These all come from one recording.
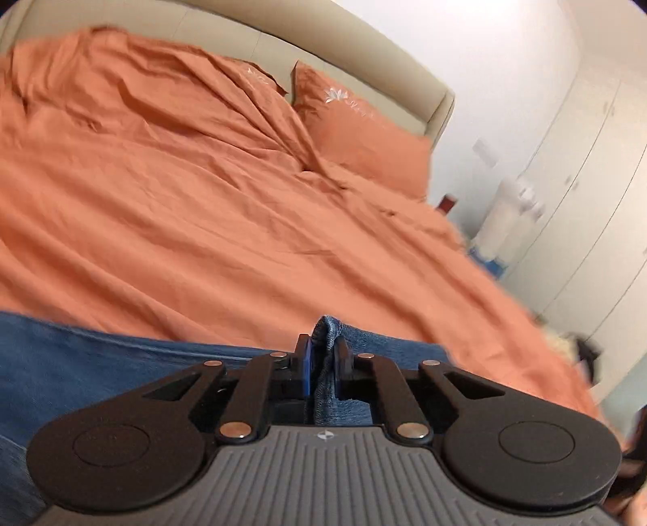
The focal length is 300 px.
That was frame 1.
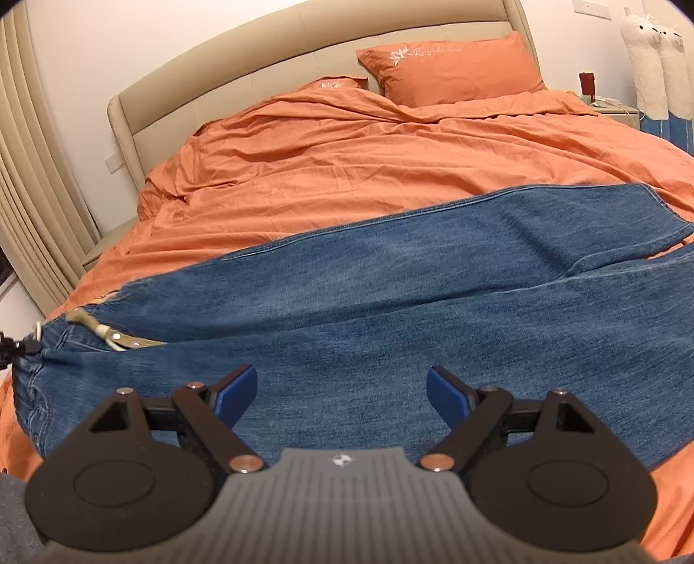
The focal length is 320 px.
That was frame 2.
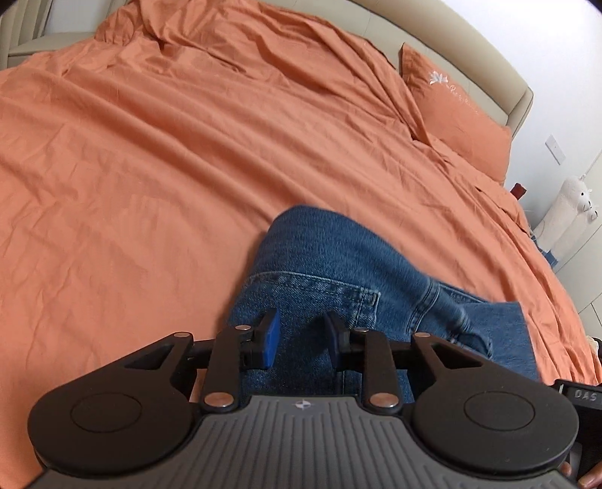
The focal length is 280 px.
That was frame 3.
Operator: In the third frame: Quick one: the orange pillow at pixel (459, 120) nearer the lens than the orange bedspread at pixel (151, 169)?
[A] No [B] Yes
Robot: A
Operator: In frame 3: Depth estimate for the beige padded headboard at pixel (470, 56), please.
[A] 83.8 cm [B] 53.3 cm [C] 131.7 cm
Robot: A
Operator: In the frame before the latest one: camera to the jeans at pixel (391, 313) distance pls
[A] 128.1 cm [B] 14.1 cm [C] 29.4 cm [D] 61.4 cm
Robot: C
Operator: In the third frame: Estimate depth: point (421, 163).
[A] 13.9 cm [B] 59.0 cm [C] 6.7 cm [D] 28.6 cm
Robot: B
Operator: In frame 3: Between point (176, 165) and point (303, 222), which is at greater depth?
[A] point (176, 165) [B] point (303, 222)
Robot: A
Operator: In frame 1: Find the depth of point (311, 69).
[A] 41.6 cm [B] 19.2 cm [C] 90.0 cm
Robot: C
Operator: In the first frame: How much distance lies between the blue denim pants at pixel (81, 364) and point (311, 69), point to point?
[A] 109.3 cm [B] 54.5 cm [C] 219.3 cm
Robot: A
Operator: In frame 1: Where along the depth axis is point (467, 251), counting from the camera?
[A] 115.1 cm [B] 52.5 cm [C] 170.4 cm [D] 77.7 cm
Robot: C
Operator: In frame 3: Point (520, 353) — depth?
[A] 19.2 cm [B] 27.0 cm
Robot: B
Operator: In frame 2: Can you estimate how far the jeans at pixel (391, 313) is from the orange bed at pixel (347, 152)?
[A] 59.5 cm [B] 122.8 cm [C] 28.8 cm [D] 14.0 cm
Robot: A
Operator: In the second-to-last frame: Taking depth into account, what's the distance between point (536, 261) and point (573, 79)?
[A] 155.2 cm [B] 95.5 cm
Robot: A
